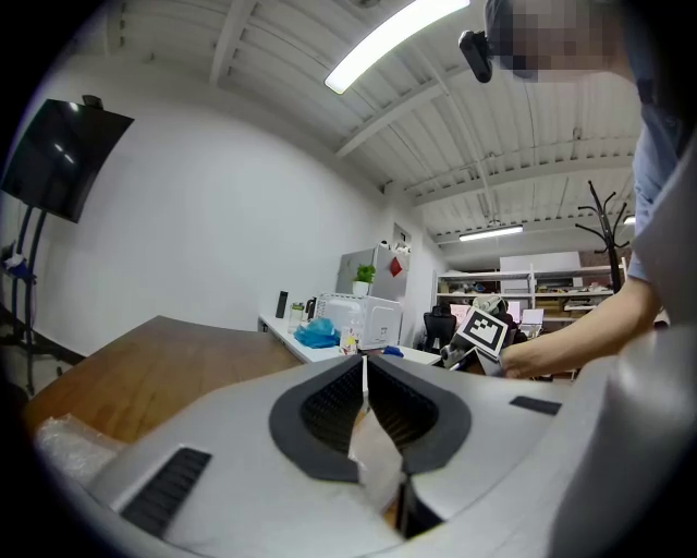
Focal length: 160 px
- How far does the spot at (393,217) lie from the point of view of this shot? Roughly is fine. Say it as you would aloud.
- two hundred eleven centimetres
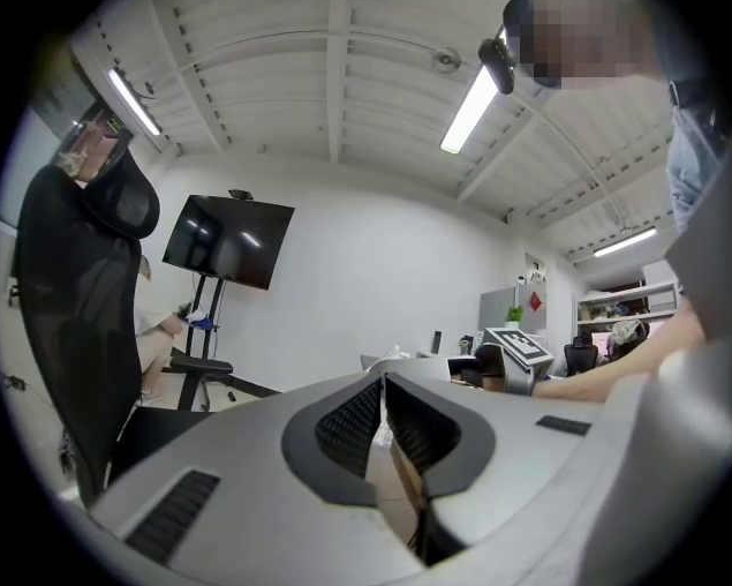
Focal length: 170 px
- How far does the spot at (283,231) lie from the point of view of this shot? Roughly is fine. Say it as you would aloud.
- one hundred twenty-two centimetres
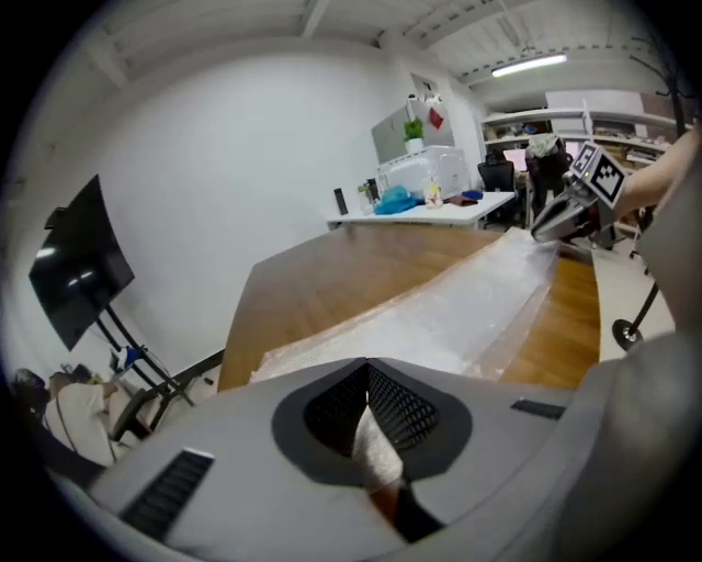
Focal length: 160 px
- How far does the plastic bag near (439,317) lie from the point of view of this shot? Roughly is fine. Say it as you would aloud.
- seventeen centimetres
